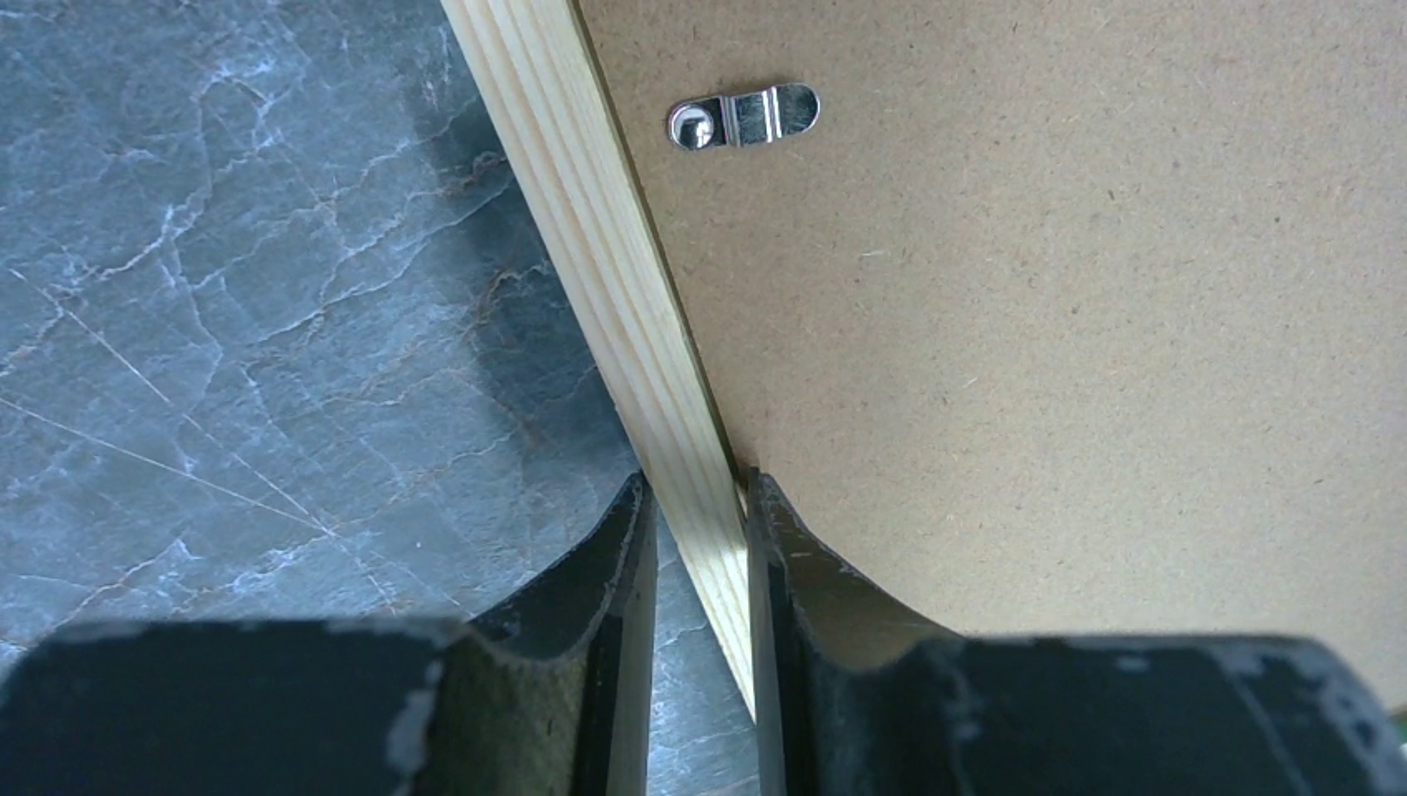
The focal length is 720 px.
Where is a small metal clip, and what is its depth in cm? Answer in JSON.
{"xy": [740, 120], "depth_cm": 12.0}
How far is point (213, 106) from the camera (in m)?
0.11
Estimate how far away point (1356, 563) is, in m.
0.23
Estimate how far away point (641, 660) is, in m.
0.11
